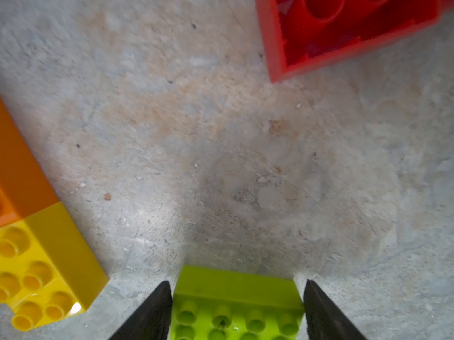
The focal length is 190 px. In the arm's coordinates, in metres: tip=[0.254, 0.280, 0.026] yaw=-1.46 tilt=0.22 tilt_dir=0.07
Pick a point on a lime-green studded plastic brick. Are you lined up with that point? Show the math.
Lime-green studded plastic brick: at (237, 305)
Going straight down, the gripper lands at: (236, 288)
Offset right in the image ≈ 0.001 m
Offset up in the image ≈ -0.002 m
Image right, in the arm's axes = (cos(yaw), sin(yaw)) = (cos(-1.46), sin(-1.46)) = (0.111, -0.994)
Image up, in the arm's axes = (-sin(yaw), cos(yaw)) = (0.994, 0.111)
Move = offset right * image right + offset up * image up = 0.001 * (0.111, -0.994) + (-0.002) * (0.994, 0.111) = (-0.002, -0.001) m
Goal = tip + move = (0.254, 0.280) + (-0.002, -0.001) = (0.252, 0.279) m
Distance to move = sqrt((-0.002)^2 + (-0.001)^2) = 0.002 m
Lined up (within 0.02 m)? 0.002 < 0.02, so yes
